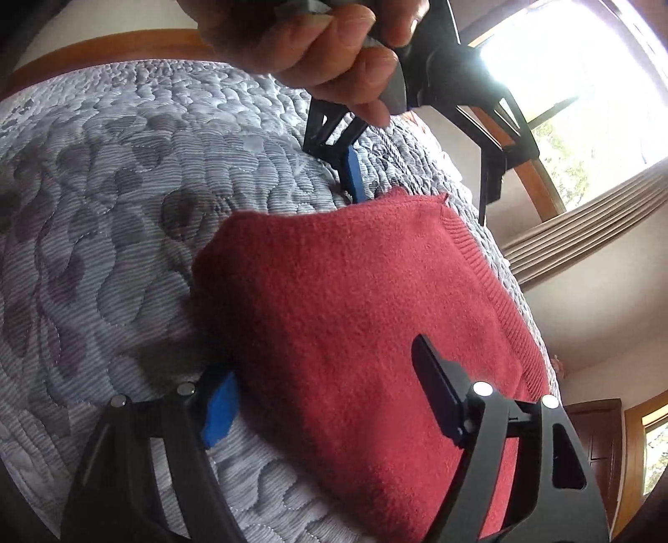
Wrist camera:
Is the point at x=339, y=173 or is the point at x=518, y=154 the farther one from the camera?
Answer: point at x=339, y=173
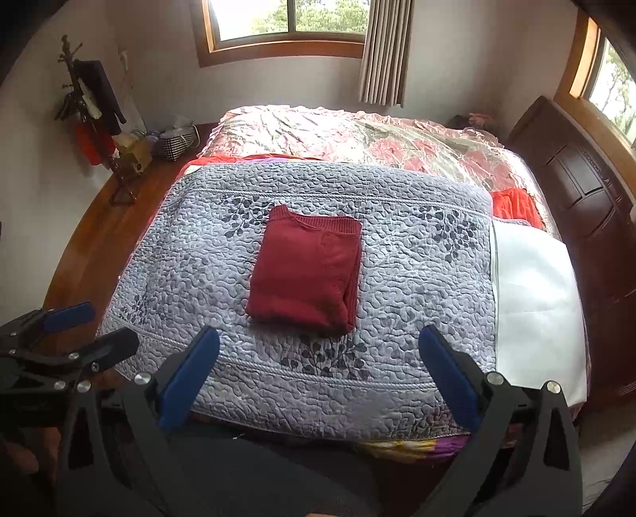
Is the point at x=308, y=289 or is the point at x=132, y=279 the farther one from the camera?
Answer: point at x=132, y=279
